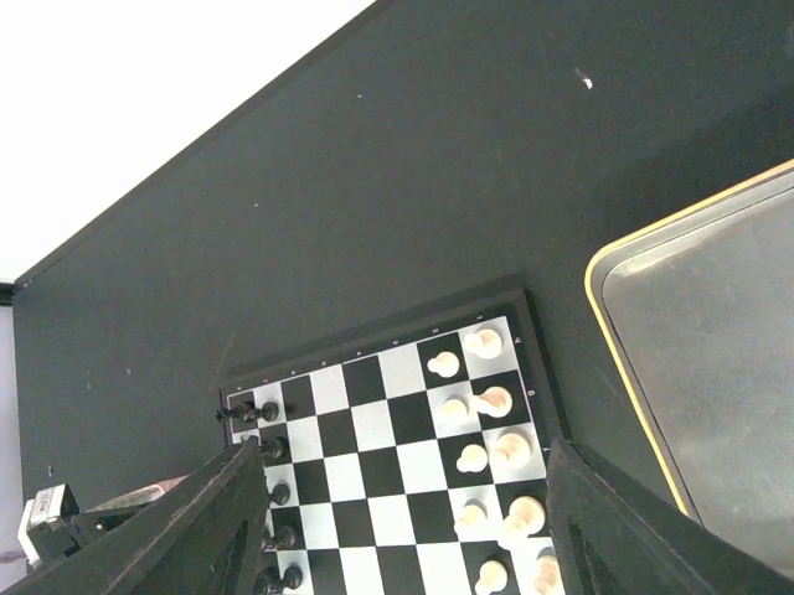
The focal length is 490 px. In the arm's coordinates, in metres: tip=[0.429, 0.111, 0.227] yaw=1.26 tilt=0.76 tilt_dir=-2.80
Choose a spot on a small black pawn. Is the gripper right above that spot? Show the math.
Small black pawn: pixel (279, 496)
Spot straight below the gripper: (592, 396)
Error right in the image ≈ -0.225 m
Error up in the image ≈ -0.082 m
Image right, in the arm's axes = (cos(yaw), sin(yaw)) = (cos(1.26), sin(1.26)) = (0.306, 0.952)
Image up, in the arm's axes = (-sin(yaw), cos(yaw)) = (-0.952, 0.306)
Move = error right × image right + error up × image up = -0.225 × (0.306, 0.952) + (-0.082) × (-0.952, 0.306) = (0.009, -0.239) m
Target = tip + move = (0.429, 0.111) + (0.009, -0.239) = (0.438, -0.128) m
Distance to move = √(0.009² + (-0.239)²) = 0.239 m
Lined up (within 0.02 m)? 0.239 ≥ 0.02, so no
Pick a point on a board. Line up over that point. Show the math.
Board: pixel (374, 477)
Spot straight below the gripper: (592, 396)
Error right in the image ≈ -0.142 m
Error up in the image ≈ -0.058 m
Image right, in the arm's axes = (cos(yaw), sin(yaw)) = (cos(1.26), sin(1.26)) = (0.306, 0.952)
Image up, in the arm's axes = (-sin(yaw), cos(yaw)) = (-0.952, 0.306)
Move = error right × image right + error up × image up = -0.142 × (0.306, 0.952) + (-0.058) × (-0.952, 0.306) = (0.012, -0.153) m
Target = tip + move = (0.429, 0.111) + (0.012, -0.153) = (0.441, -0.042) m
Distance to move = √(0.012² + (-0.153)²) = 0.153 m
Lined up to begin with (within 0.02 m)? 0.153 ≥ 0.02, so no
